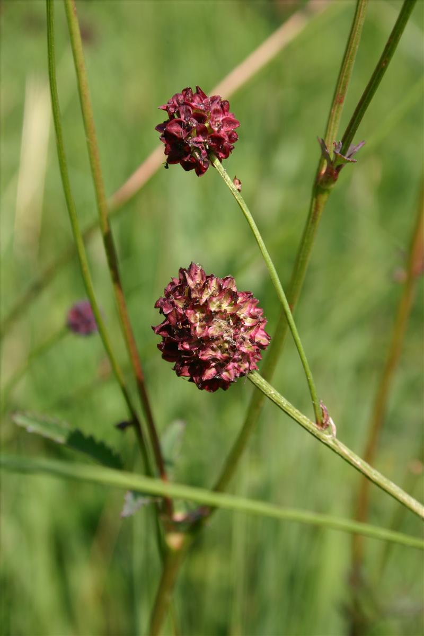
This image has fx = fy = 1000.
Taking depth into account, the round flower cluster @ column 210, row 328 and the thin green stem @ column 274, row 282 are 1 cm apart.
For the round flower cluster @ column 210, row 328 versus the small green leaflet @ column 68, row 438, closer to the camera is the round flower cluster.
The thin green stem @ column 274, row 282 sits 14 cm from the camera.
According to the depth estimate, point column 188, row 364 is 14 cm from the camera.
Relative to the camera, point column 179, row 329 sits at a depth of 14 cm.
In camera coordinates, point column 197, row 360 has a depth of 14 cm.
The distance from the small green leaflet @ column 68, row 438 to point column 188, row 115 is 6 cm.
